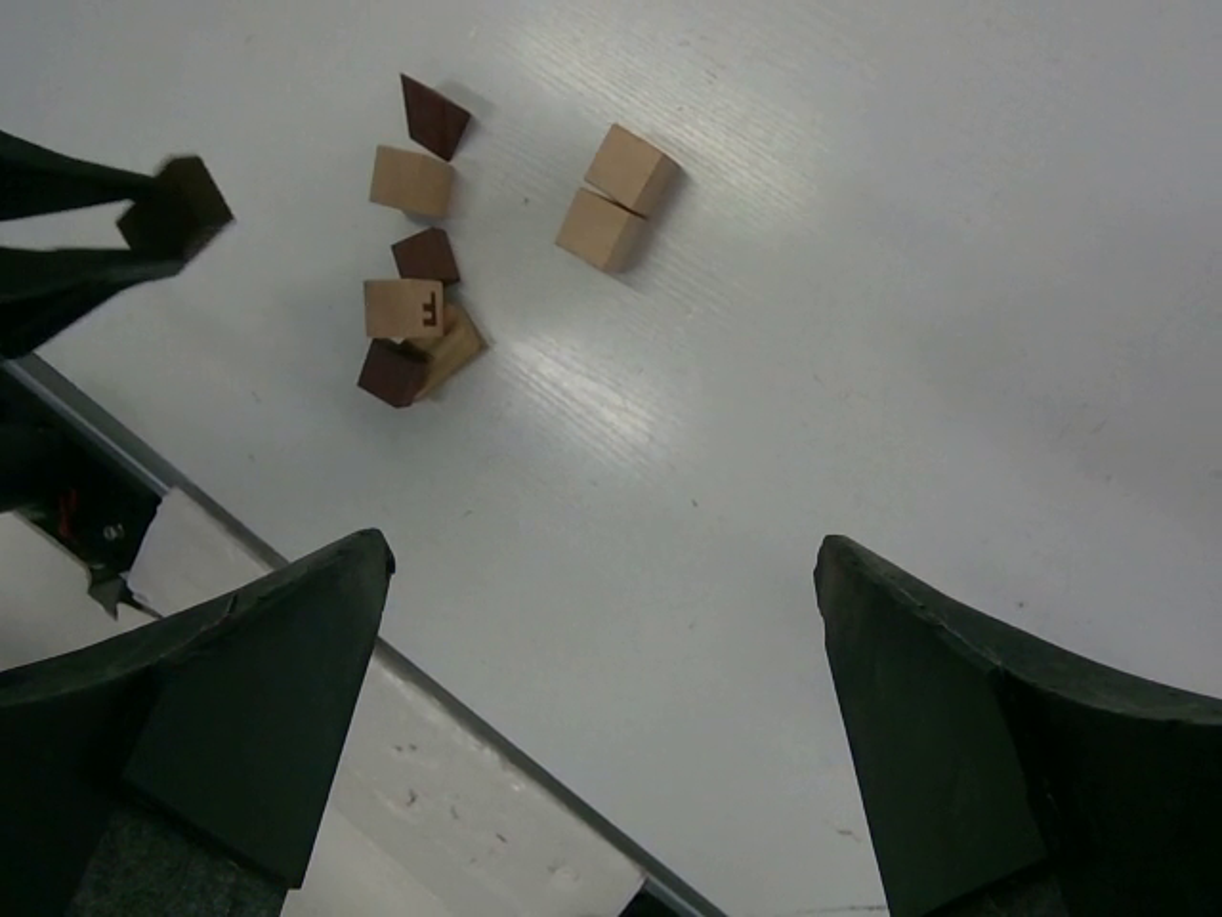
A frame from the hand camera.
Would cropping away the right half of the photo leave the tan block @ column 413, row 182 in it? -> yes
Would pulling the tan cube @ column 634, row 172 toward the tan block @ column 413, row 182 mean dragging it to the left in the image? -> yes
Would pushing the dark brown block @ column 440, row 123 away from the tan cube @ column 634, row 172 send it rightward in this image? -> no
